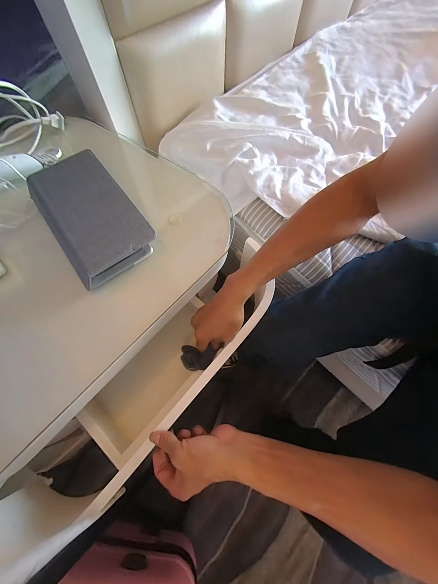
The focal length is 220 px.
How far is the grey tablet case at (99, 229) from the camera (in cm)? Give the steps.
Endpoints: (59, 161), (124, 271)
Physical span: about 21.2 cm
Apparent span = sqrt((124 - 59)^2 + (271 - 161)^2) = 128 px
Depth = focal length * physical span / apparent span = 220 * 21.2 / 128 = 36.4 cm
